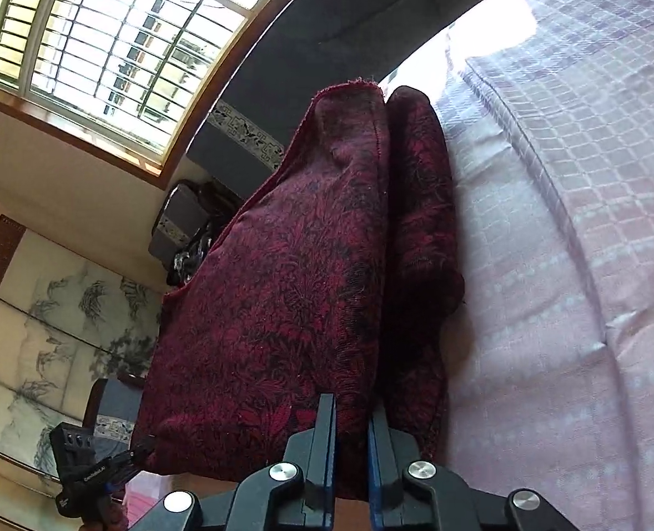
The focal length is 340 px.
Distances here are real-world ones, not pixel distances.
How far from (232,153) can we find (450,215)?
1.332 metres

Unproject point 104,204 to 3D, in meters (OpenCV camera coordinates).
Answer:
(-1.297, -0.407, 1.692)

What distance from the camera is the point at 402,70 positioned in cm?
35.3

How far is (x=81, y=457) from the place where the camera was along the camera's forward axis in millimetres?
323

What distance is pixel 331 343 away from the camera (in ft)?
0.410

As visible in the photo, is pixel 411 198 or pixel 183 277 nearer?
pixel 411 198

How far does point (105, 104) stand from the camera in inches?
58.50

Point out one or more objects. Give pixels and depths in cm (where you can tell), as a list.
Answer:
- folding painted screen [18,357]
- garment [284,296]
- barred window [128,34]
- bedspread [628,251]: 7.4 cm

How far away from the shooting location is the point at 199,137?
1300mm

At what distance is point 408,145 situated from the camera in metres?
0.186

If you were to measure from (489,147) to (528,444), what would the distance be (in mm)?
149

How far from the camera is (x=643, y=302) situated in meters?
0.063

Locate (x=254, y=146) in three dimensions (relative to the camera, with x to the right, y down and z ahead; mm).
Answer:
(-287, -478, 1287)

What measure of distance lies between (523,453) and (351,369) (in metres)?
0.065

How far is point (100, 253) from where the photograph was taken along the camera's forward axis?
1.910 meters

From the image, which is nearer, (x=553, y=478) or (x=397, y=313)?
(x=553, y=478)

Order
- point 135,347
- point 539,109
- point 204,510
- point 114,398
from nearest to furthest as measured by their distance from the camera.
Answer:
point 204,510 < point 539,109 < point 114,398 < point 135,347

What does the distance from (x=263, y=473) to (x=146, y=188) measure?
1.934m
